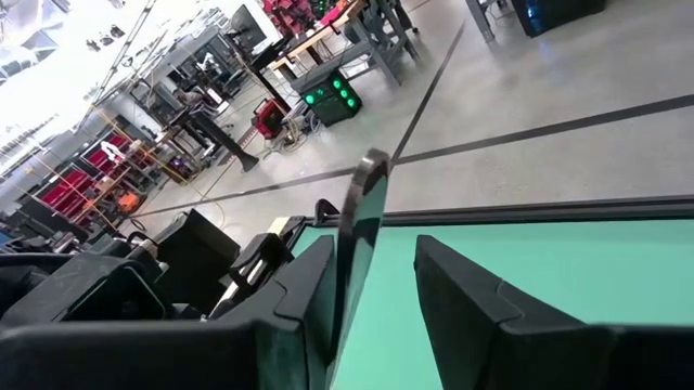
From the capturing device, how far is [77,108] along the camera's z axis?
4937 millimetres

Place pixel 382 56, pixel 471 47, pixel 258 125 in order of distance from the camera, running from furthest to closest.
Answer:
pixel 258 125
pixel 382 56
pixel 471 47

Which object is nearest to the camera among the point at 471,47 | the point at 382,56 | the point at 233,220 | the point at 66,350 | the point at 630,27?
the point at 66,350

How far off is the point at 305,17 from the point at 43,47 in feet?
12.333

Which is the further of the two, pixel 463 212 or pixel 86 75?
pixel 86 75

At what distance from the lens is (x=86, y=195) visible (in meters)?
5.073

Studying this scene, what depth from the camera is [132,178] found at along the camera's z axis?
5483 millimetres

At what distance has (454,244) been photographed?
20.82 inches

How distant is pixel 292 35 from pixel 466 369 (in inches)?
165.38

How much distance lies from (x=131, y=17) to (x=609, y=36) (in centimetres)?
589.4

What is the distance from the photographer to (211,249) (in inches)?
118.16

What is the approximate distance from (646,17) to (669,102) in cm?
79.8

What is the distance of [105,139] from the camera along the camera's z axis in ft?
16.979

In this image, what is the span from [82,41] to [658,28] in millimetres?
6286

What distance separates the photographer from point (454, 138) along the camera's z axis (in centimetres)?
228.5

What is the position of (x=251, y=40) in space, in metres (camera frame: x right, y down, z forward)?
(-1.125, -1.800, 4.125)

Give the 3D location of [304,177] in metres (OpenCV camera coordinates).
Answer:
(-0.407, -0.151, 3.410)

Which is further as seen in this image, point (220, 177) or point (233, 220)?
point (220, 177)

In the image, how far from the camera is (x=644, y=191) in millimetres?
1279

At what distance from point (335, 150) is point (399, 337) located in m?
2.995

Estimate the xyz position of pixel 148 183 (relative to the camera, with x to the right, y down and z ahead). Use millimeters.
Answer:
(-3196, -146, 5618)

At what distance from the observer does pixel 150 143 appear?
5.440 m

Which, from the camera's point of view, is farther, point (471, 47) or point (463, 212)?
point (471, 47)
